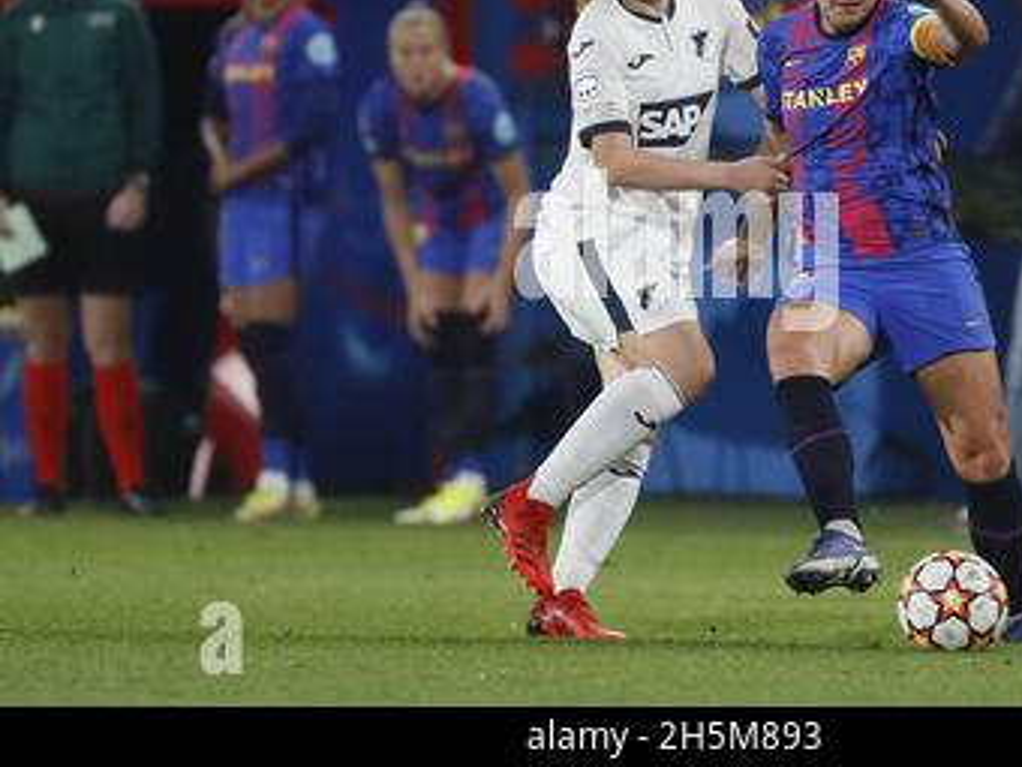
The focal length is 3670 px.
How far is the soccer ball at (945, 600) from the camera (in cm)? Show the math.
Edges: (896, 602), (1008, 602)
Real size: about 30.6 cm
Apparent size = 1008 - 896 = 112 px
Depth = focal length * real size / apparent size = 3670 * 30.6 / 112 = 1002.7 cm
